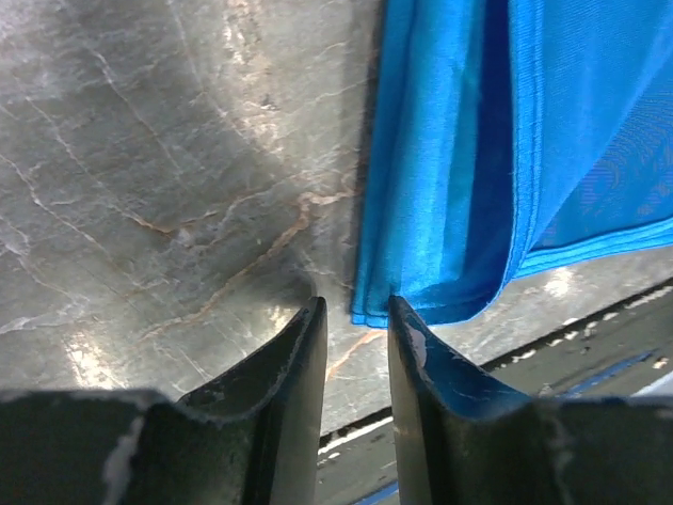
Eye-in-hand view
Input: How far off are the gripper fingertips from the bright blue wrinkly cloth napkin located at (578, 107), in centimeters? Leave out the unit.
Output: 10.1
